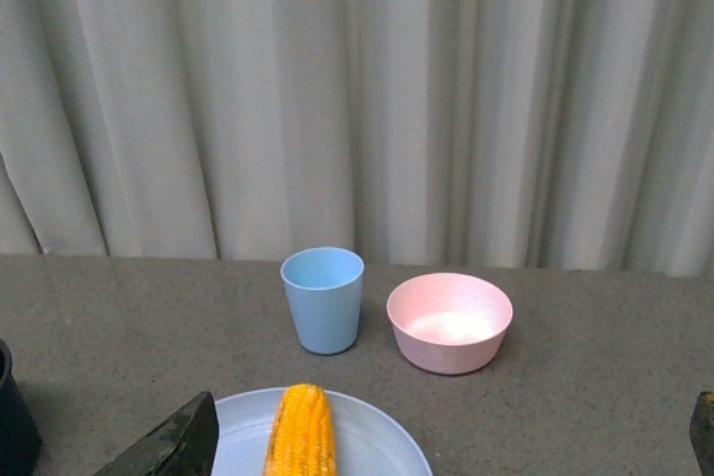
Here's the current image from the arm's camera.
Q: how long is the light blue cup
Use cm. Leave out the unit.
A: 10.7
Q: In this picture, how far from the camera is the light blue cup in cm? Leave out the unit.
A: 52.2
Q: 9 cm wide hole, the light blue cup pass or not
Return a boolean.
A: true
